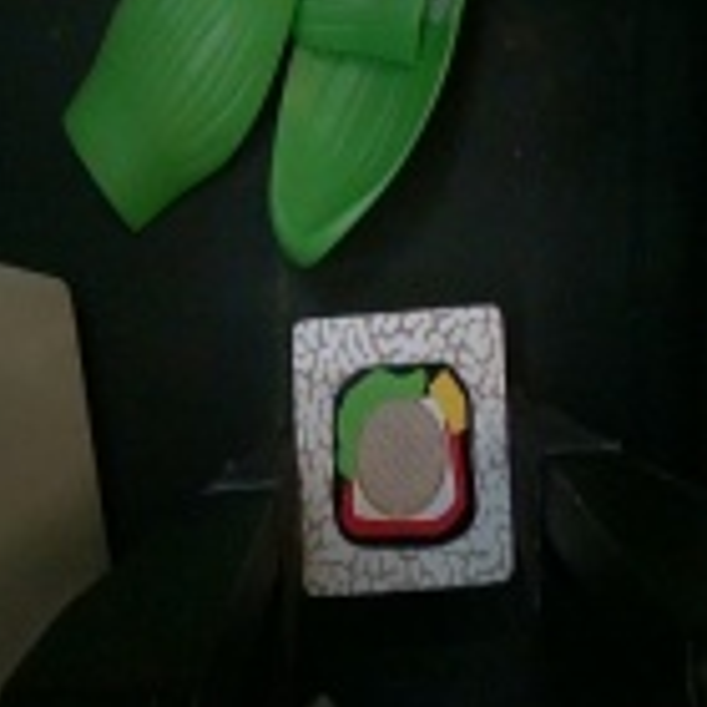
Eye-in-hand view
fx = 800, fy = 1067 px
The z-distance from the camera to the surface at [664, 310] is 151 mm.
The camera is separated from the surface at [249, 280] by 159 mm.
In the comparison between the surface at [335, 512] and the surface at [325, 628], the closer to the camera is the surface at [335, 512].
The camera's distance to the surface at [396, 558] comes out to 135 mm.
Measured point to point, the surface at [396, 558] and the surface at [325, 628] are 31 mm apart.
Of the surface at [421, 527] and the surface at [98, 244], the camera is farther from the surface at [98, 244].
The segment joining the surface at [421, 527] and the surface at [98, 244] has a length of 79 mm.
